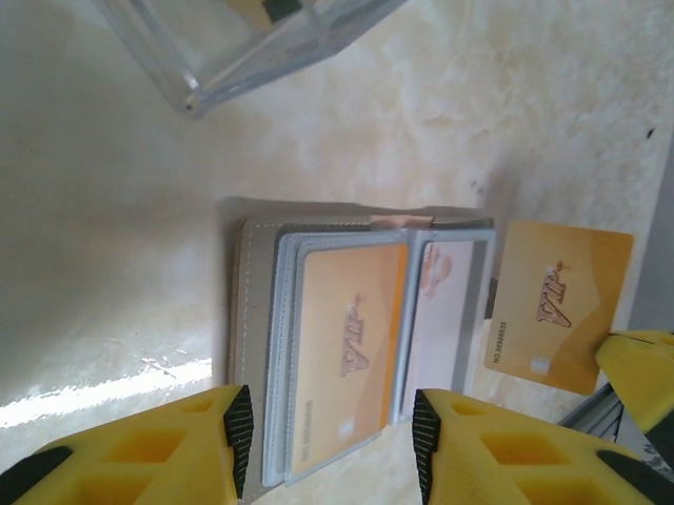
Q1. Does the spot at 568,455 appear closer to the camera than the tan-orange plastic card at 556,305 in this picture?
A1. yes

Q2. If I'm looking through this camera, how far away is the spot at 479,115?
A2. About 0.211 m.

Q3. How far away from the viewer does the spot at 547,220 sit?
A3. I'd estimate 0.293 m.

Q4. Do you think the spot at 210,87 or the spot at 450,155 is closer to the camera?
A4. The spot at 210,87, I think.

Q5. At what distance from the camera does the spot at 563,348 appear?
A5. 0.212 m.

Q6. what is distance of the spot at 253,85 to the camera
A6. Roughly 0.126 m from the viewpoint.

